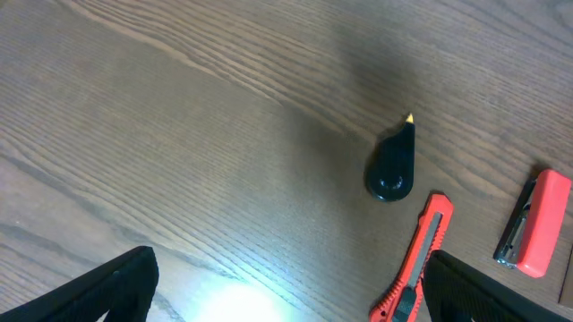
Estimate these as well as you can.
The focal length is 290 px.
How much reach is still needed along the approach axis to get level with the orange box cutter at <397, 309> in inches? 4.4
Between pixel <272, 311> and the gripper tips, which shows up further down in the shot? pixel <272, 311>
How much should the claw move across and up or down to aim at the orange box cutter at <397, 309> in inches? right 4.0, down 6.7
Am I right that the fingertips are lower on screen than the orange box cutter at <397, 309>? no
